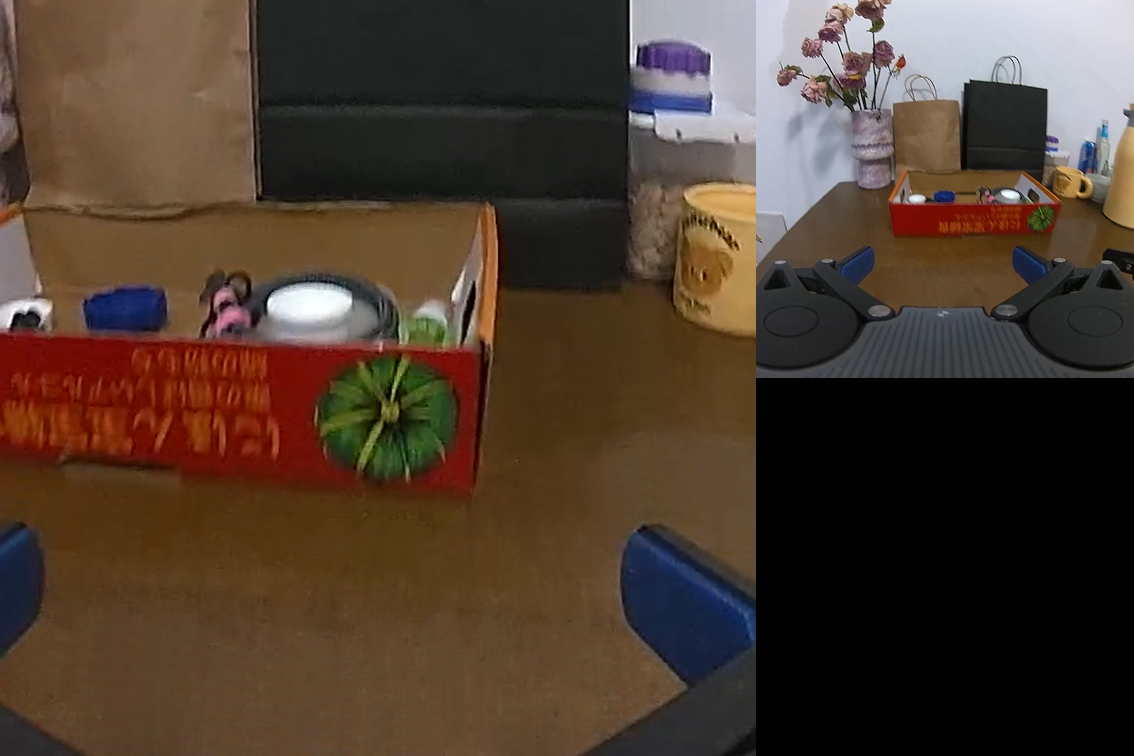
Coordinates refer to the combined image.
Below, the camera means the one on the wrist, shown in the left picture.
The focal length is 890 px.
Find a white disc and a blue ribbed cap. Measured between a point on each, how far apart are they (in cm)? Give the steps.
White disc: pixel (311, 308), depth ≈ 43.6 cm
Blue ribbed cap: pixel (125, 308), depth ≈ 54.7 cm
Offset in the image plane ≈ 12.0 cm
Depth offset = 54.7 - 43.6 = 11.1 cm
Distance = sqrt(offset in the image plane^2 + depth offset^2) = sqrt(12.0^2 + 11.1^2) = 16.3 cm
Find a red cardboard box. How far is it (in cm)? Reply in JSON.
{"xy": [155, 415], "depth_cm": 38.4}
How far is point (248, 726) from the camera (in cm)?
25.5
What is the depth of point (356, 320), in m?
0.443
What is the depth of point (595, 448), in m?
0.412
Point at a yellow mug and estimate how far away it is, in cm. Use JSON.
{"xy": [753, 278], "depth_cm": 51.4}
